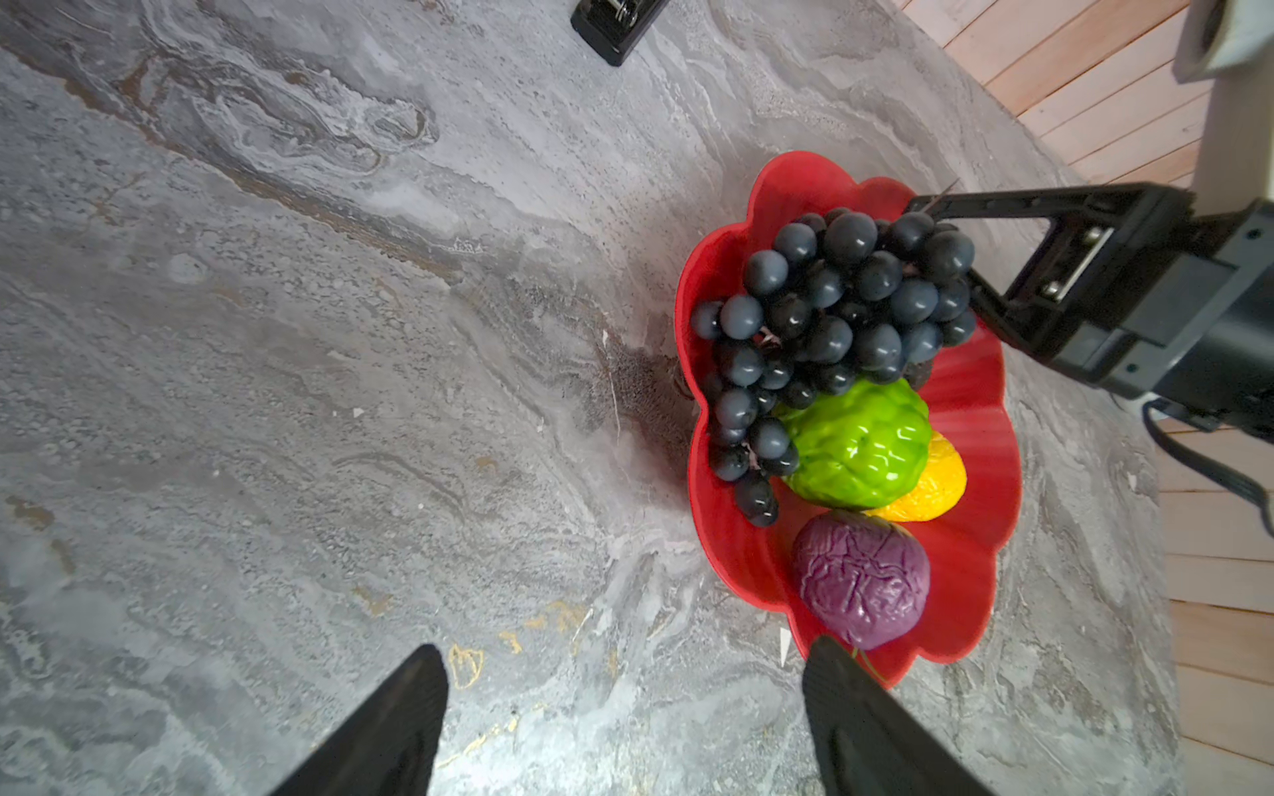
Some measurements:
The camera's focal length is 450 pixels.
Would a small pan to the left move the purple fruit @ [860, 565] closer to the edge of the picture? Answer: Yes.
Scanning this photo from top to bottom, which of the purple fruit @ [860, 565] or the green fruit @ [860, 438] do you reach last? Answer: The purple fruit.
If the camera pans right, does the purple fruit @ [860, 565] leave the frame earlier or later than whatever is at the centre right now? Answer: Later.
